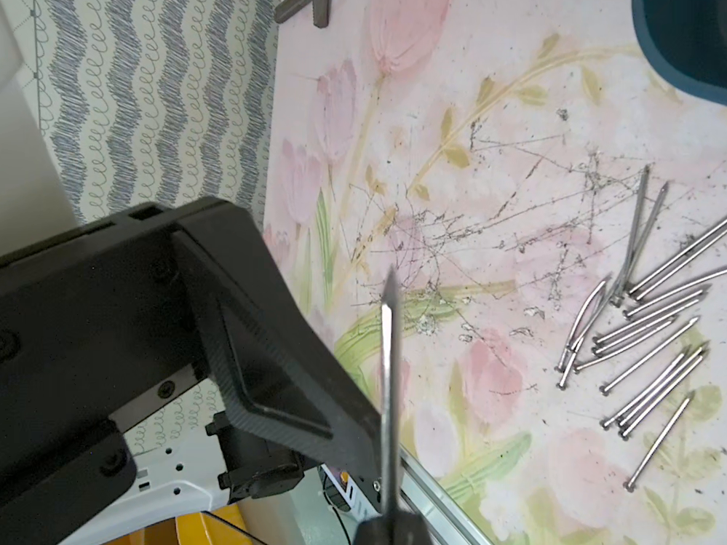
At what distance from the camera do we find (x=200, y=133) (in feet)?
2.193

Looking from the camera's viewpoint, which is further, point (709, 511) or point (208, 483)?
point (208, 483)

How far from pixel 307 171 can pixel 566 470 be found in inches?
16.25

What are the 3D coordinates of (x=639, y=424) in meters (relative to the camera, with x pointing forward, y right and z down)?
(0.294, 0.170, 0.087)

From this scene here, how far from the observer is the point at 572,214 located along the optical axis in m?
0.319

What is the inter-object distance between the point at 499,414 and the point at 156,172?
0.517 m

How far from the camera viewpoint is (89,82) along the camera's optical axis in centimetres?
57.6

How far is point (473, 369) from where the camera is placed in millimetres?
404

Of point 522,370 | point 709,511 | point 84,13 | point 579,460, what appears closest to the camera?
point 709,511

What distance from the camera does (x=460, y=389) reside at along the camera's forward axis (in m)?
0.420

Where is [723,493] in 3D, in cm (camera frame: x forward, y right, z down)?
(26.1, 19.8, 11.3)

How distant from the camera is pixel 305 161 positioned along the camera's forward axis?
60.0cm

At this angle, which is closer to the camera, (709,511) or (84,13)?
(709,511)

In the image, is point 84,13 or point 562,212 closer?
point 562,212

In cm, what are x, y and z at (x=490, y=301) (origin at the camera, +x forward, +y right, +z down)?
(38.3, 10.2, 2.1)

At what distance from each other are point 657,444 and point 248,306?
27.4 centimetres

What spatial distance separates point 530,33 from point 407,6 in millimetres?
140

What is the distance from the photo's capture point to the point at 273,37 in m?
0.678

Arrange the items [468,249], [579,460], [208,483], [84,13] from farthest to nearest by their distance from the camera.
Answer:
[84,13]
[208,483]
[468,249]
[579,460]

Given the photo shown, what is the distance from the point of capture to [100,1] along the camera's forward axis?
55.4 centimetres

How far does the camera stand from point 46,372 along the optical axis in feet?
0.436

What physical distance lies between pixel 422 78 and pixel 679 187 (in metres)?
0.231

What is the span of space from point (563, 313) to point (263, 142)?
1.732 ft
